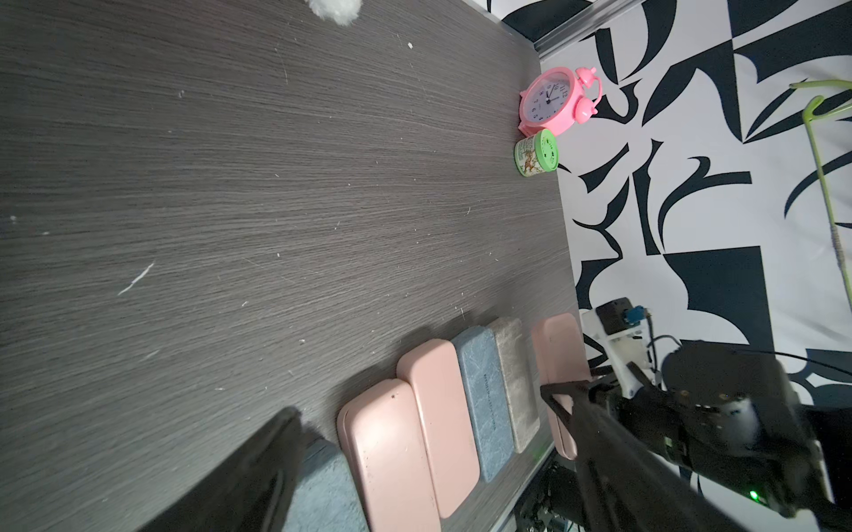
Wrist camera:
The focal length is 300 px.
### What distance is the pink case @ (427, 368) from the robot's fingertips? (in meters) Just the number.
0.219

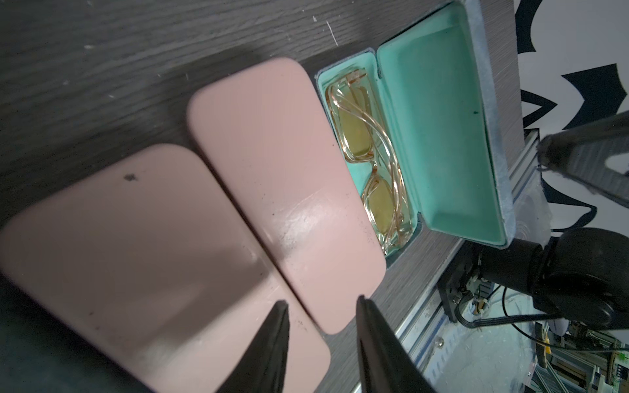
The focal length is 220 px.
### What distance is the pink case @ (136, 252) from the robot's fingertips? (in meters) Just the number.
0.077

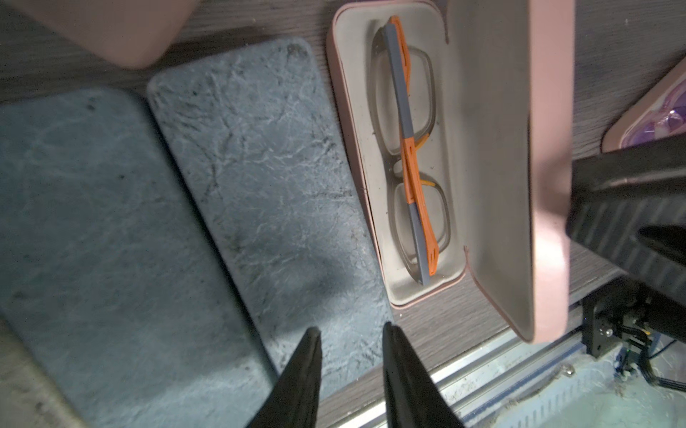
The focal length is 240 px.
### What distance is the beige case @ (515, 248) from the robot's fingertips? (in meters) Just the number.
0.077

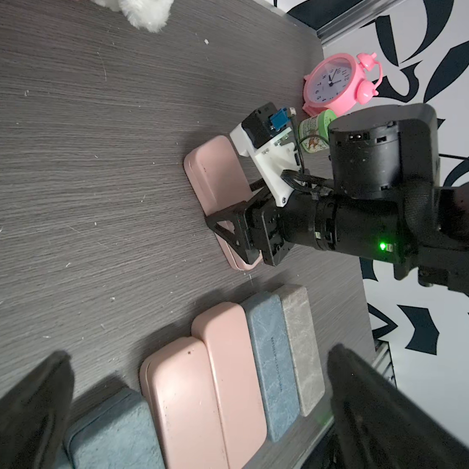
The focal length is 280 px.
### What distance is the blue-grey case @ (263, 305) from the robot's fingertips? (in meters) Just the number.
0.293

